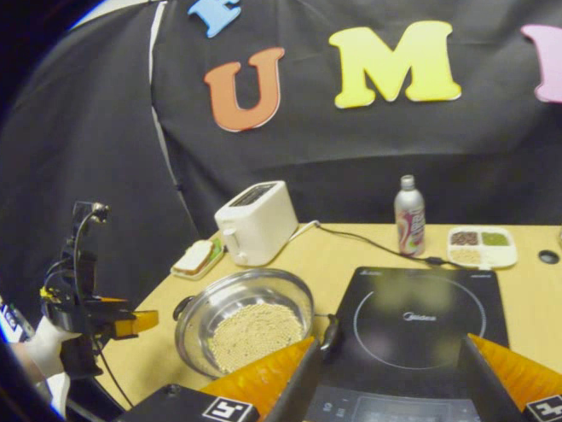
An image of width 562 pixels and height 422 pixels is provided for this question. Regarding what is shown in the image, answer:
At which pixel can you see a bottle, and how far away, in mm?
[409,215], 515 mm

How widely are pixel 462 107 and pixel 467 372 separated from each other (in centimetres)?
70.9

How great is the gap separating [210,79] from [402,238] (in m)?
0.913

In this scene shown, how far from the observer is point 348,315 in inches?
16.05

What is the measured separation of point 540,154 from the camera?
1.527 ft

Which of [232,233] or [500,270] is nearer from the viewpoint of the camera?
[500,270]

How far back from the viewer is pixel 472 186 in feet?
2.027

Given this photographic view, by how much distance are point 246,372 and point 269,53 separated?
0.920m

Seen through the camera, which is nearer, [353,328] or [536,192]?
[353,328]

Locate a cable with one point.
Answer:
(359,240)

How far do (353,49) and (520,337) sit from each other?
2.810 feet

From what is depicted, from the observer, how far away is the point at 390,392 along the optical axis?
0.825 ft

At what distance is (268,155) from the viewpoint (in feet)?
3.000

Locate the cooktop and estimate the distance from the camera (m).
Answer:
[419,324], 0.329 m

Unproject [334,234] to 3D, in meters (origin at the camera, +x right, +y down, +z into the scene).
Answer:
(0.151, 0.075, 0.758)

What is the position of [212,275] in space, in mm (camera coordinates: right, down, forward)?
(-205, 195, 751)

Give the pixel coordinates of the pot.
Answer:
(240,288)

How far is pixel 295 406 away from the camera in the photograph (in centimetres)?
9.0

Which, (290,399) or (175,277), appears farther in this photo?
(175,277)

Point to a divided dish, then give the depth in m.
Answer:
[483,246], 0.478 m

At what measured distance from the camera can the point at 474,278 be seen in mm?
364

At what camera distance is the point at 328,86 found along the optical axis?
2.340 feet
